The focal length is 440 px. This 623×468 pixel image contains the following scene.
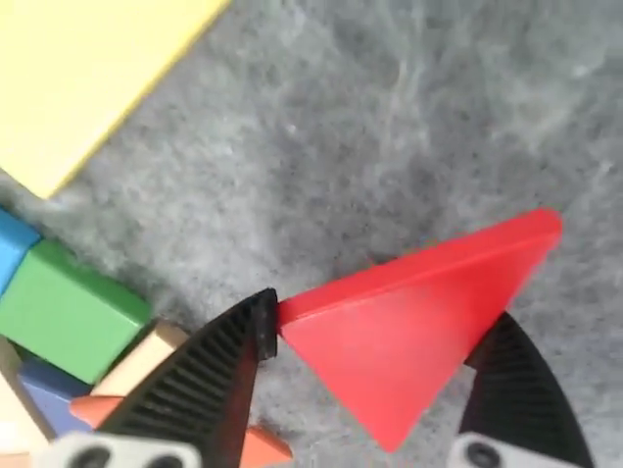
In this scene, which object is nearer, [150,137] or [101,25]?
[101,25]

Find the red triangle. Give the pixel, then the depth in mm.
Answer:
(408, 313), 104 mm

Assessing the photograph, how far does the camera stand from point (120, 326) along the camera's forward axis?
0.414 ft

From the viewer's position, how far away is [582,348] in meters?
0.136

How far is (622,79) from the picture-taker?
0.322 feet

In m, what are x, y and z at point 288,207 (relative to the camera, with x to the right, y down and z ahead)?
(-0.006, -0.007, 0.118)

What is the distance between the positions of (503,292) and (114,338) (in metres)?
0.105

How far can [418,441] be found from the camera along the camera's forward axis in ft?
0.525

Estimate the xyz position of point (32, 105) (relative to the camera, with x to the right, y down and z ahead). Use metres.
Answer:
(-0.062, -0.029, 0.099)

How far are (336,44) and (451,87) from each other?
28mm

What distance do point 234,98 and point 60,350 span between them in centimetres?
9.1

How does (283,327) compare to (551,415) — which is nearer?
(551,415)

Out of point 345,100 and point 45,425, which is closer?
point 345,100

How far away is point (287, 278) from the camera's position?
12.9cm

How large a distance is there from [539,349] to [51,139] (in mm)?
145

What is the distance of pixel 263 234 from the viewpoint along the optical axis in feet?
0.403

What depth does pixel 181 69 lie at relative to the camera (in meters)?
0.103

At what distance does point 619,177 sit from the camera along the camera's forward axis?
109 mm
